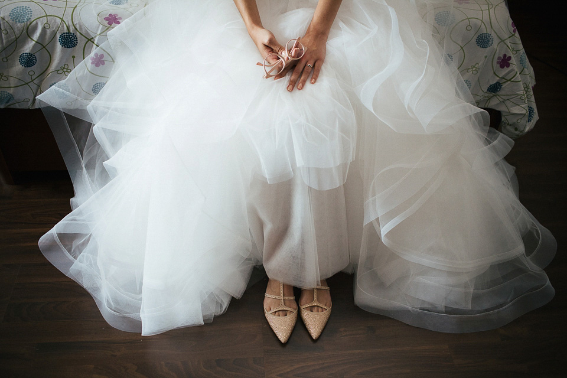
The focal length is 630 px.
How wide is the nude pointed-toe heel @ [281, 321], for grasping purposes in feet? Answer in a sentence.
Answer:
The width of the nude pointed-toe heel @ [281, 321] is 0.3 feet.
